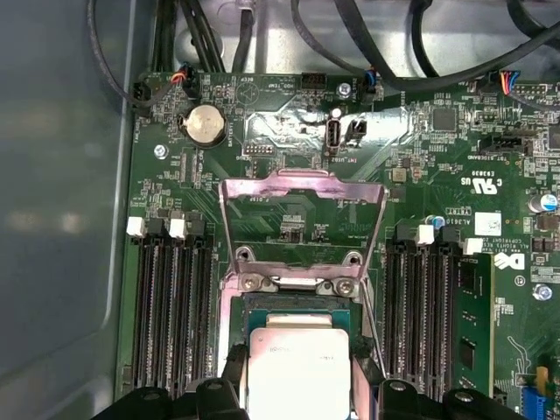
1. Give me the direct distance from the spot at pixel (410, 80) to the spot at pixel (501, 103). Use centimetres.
~5.3 centimeters.
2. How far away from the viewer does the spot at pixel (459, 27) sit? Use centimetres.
~19.4 centimeters.
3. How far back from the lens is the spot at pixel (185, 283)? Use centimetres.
~17.6 centimeters.
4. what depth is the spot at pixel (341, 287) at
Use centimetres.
~16.9 centimeters.
